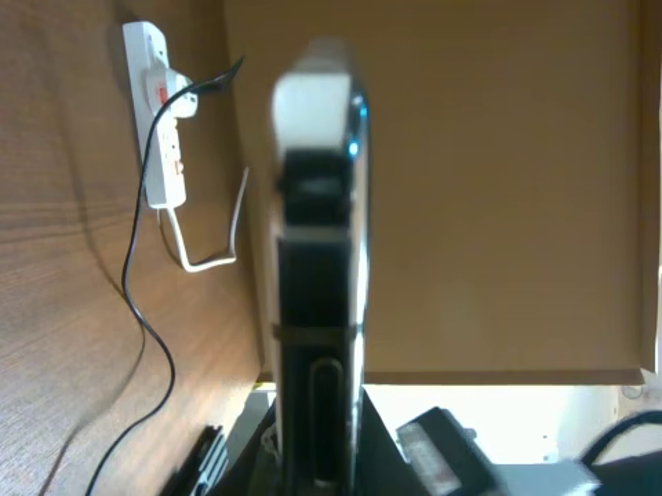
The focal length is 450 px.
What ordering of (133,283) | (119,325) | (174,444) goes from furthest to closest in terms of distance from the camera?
1. (174,444)
2. (133,283)
3. (119,325)

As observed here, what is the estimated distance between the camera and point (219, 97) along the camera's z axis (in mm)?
801

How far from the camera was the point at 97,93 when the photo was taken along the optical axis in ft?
1.428

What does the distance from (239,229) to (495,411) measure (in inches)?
96.66

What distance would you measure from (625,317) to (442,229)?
399 mm

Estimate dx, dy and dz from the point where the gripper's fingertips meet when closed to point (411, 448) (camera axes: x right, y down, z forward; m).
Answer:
(0.031, 0.042, 0.073)

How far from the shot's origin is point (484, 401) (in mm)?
2728

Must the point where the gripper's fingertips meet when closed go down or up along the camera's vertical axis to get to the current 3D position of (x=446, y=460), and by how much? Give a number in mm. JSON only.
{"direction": "down", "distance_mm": 44}

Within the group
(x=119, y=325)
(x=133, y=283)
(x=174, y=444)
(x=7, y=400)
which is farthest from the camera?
(x=174, y=444)

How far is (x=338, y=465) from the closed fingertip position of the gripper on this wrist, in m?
0.033

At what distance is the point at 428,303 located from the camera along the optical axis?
901 millimetres

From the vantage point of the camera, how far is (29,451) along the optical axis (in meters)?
0.319

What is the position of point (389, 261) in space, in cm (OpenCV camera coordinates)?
(11.6, 2.6, 89.1)

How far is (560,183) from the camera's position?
2.704ft

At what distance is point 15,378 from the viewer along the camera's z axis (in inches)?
12.30

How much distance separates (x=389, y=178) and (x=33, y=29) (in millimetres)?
613

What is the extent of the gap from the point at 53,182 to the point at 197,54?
429mm

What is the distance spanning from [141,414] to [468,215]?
0.645m

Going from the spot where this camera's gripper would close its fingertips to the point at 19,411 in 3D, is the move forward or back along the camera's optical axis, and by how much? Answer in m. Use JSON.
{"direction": "forward", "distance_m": 0.218}

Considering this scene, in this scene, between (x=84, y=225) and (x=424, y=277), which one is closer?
(x=84, y=225)

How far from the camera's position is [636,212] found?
82.2cm

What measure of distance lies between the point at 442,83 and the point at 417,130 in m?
0.093

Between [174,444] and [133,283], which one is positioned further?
[174,444]

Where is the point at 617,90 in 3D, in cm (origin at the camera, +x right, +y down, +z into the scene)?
(50.7, -28.0, 78.5)

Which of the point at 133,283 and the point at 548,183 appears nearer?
the point at 133,283

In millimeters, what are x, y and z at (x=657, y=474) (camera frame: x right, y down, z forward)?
(131, 91, 177)

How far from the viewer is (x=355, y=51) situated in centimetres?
83.0
